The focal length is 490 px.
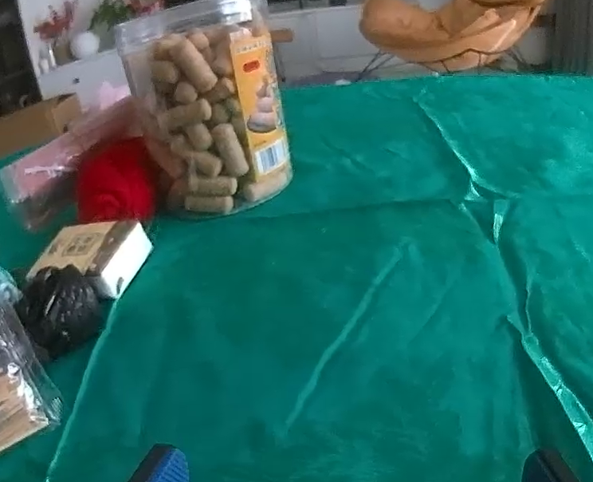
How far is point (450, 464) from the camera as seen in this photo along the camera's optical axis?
16.0 centimetres

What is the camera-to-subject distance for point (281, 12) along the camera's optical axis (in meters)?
2.688

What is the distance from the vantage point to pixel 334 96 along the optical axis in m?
0.563

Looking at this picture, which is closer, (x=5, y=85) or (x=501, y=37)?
(x=501, y=37)

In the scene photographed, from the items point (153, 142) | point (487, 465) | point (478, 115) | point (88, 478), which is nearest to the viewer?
point (487, 465)

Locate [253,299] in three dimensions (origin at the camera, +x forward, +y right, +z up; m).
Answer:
(0.262, -0.023, -0.031)

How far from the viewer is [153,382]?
221 millimetres

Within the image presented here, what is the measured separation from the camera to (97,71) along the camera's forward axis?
2765 mm

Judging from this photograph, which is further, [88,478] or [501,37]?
[501,37]

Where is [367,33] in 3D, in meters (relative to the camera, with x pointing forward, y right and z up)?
(1.844, 0.259, 0.842)

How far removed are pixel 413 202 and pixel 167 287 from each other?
16.8 centimetres

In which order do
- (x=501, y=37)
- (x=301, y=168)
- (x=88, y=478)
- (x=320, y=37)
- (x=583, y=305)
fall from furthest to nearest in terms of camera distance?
(x=320, y=37), (x=501, y=37), (x=301, y=168), (x=583, y=305), (x=88, y=478)

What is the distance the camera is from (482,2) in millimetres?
1981

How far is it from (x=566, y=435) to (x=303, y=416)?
0.107 metres

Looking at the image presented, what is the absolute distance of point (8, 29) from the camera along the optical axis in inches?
102.51

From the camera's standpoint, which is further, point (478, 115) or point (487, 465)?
point (478, 115)

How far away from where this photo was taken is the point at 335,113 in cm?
50.3

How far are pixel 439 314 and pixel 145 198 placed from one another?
21.9 centimetres

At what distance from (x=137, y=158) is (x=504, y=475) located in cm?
31.3

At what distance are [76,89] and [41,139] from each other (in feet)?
1.321

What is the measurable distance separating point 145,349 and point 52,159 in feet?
0.684

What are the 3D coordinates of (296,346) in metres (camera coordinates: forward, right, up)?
(0.226, 0.000, -0.049)

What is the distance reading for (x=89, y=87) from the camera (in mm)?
2816
